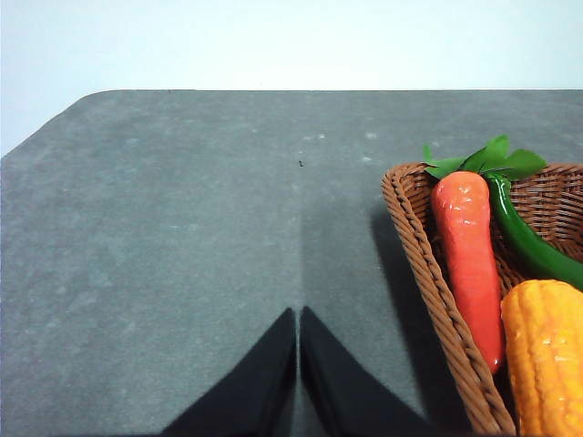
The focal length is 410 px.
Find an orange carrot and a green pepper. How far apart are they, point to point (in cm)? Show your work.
Orange carrot: pixel (460, 198), depth: about 28.6 cm
Green pepper: pixel (547, 263), depth: about 28.0 cm
Gap across the image: about 7.2 cm
Depth gap = 28.6 - 28.0 = 0.6 cm
Straight-line distance = sqrt(gap across the image^2 + depth gap^2) = sqrt(7.2^2 + 0.6^2) = 7.2 cm
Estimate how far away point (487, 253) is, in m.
0.267
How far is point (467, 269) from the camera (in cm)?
25.8
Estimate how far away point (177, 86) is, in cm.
71.3
